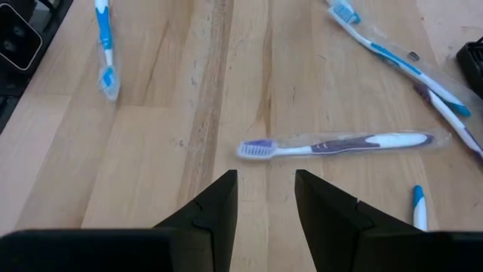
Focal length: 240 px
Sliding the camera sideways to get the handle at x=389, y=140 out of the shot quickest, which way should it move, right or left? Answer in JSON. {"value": "left"}
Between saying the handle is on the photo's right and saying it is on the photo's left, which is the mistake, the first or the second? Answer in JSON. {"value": "the second"}
